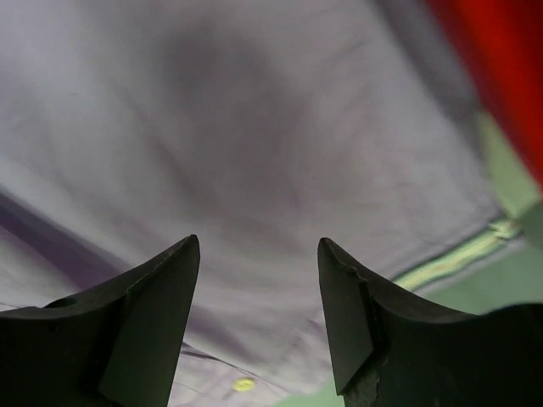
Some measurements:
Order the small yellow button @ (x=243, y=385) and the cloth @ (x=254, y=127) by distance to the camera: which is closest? the cloth
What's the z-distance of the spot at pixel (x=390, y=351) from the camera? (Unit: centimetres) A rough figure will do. 6 centimetres
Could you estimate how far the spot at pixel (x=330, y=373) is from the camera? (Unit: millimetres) 270 millimetres
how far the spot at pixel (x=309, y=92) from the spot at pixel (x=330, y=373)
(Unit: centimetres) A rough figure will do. 22 centimetres
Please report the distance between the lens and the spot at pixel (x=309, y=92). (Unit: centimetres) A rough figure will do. 15 centimetres
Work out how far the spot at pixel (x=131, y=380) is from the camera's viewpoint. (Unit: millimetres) 79 millimetres
